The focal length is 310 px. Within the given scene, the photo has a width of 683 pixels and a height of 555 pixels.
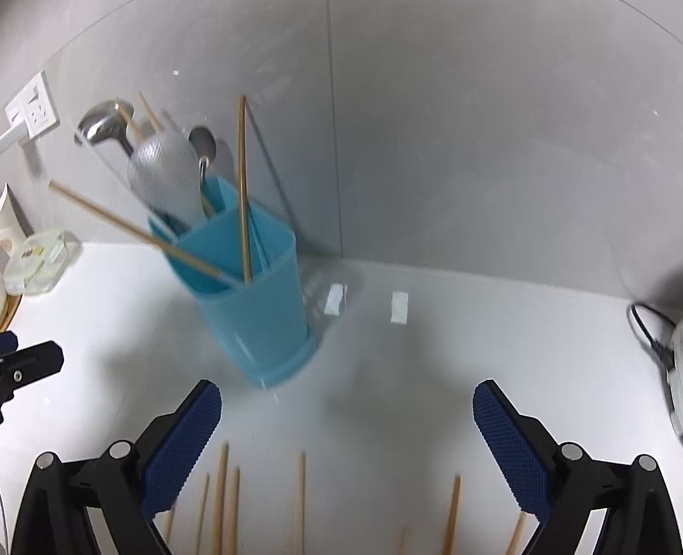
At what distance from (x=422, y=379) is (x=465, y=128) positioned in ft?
0.737

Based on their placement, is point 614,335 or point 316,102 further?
point 614,335

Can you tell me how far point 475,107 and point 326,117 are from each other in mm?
124

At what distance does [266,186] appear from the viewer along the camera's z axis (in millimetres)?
311

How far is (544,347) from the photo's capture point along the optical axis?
0.913ft

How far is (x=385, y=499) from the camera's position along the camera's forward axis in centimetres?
20.0

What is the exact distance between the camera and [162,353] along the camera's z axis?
29.8 cm

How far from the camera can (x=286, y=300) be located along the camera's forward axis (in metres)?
0.215

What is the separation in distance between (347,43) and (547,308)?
1.121 ft

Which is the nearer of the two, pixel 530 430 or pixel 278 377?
pixel 530 430

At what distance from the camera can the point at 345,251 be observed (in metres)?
0.360

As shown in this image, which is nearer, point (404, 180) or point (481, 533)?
point (481, 533)

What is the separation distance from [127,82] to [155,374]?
0.316 metres

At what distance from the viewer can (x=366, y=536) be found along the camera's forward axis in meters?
0.179

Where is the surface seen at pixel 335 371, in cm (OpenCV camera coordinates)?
(-0.6, 8.6, 28.1)

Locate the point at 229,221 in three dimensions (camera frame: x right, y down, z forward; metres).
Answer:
(-0.093, -0.047, 0.247)

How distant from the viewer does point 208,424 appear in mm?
93

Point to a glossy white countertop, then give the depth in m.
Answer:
(444, 352), 0.286 m
